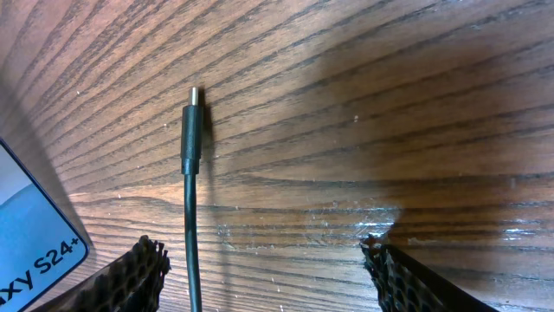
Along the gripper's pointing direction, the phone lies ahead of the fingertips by 57 millimetres.
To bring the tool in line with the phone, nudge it left.
